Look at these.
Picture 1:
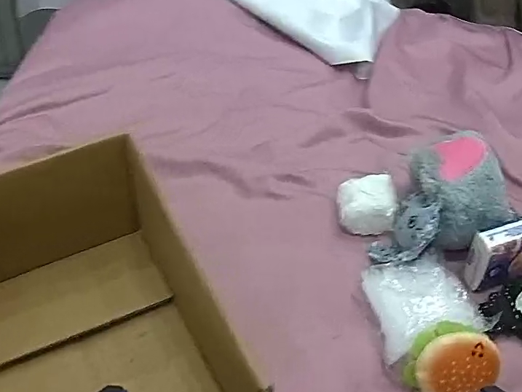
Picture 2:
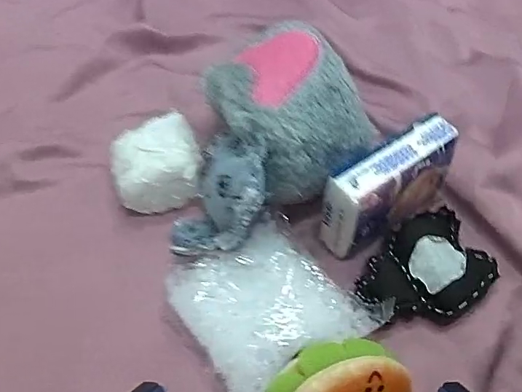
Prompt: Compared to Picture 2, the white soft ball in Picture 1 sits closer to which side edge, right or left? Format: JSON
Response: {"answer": "right"}

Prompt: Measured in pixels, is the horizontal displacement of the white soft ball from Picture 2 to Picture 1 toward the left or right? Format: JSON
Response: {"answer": "right"}

